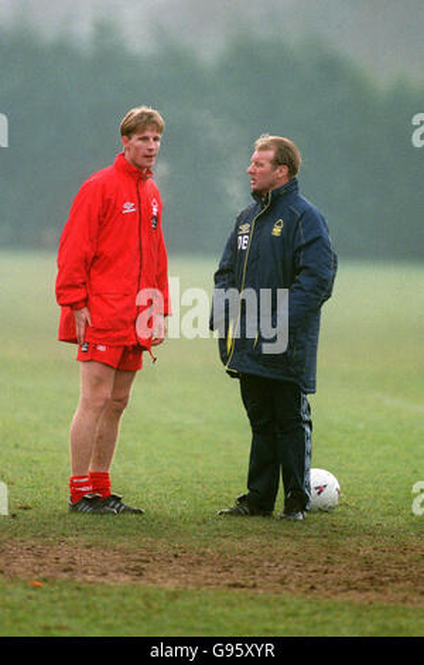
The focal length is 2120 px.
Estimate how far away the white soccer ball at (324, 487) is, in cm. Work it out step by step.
Edges: (324, 469), (324, 511)
Physical size ≈ 23.3 cm
Apparent size = 511 − 469 = 42 px
Depth = focal length × physical size / apparent size = 2120 × 23.3 / 42 = 1176.1 cm
